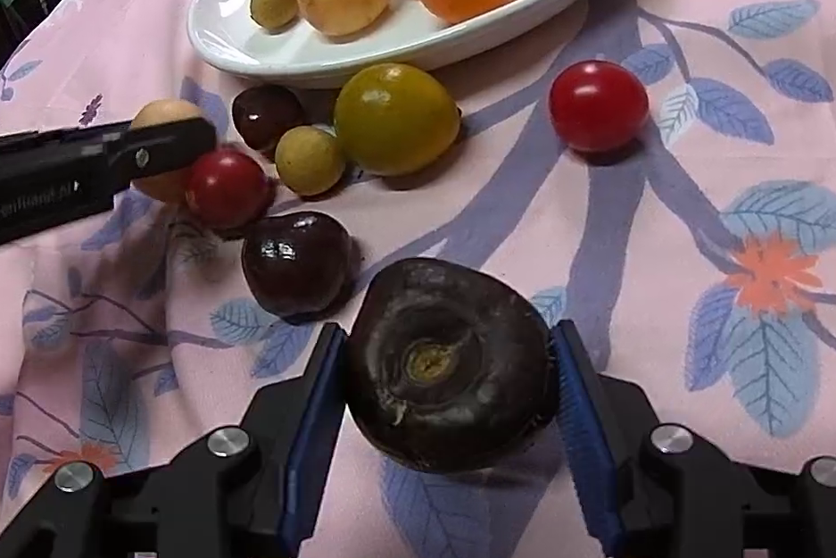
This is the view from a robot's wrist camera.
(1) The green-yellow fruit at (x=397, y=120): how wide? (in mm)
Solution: about 40 millimetres
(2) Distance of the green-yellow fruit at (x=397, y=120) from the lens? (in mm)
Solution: about 176 millimetres
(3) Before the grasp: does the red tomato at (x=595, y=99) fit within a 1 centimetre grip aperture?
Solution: no
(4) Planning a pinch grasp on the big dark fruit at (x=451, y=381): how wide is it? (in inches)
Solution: about 1.6 inches
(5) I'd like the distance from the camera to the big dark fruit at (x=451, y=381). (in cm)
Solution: about 10.3 centimetres
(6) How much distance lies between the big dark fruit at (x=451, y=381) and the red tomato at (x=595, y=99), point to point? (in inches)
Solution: about 3.9 inches
